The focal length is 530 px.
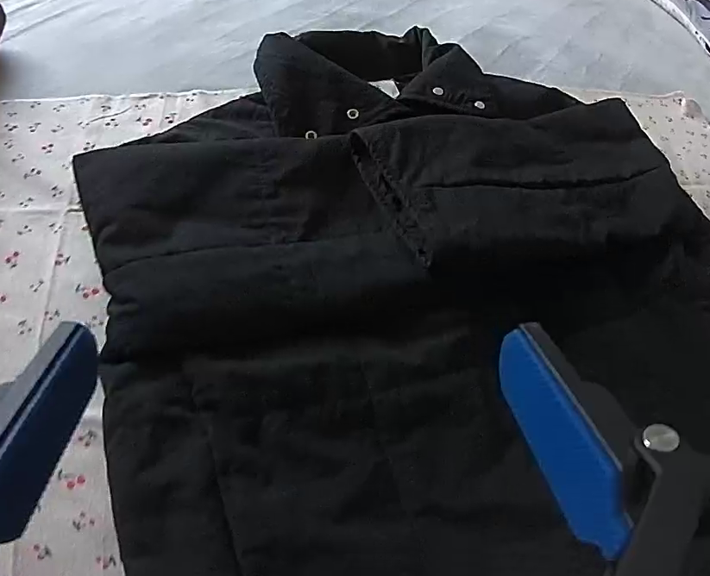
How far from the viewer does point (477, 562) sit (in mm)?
285

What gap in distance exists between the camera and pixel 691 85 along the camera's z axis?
706 millimetres

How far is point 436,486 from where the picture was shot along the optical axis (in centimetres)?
31.1

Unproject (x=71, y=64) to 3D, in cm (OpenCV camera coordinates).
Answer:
(-34.5, -26.2, 52.7)

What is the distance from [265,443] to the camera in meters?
0.30

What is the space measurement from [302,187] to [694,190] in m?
0.48

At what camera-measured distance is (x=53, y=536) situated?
257 millimetres

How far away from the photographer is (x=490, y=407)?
1.136ft

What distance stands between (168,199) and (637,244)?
0.41 meters

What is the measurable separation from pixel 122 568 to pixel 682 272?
0.50 metres

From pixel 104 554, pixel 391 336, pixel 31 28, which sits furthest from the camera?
pixel 31 28

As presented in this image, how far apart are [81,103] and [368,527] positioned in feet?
1.63

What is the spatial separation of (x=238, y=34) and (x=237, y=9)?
68 mm

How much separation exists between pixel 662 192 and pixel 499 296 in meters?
0.23

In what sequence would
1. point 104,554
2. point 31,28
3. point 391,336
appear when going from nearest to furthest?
point 104,554 → point 391,336 → point 31,28

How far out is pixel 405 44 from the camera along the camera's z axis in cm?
54.5

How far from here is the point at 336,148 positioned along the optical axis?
17.31 inches

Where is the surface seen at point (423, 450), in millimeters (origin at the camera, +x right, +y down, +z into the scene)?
(44, 105, 324)

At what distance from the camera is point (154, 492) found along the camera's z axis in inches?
10.76

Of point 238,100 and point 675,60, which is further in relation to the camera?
point 675,60

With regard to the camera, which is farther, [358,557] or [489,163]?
[489,163]

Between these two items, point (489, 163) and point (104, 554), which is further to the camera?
point (489, 163)

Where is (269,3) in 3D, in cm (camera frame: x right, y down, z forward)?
(-11.7, -39.9, 65.4)
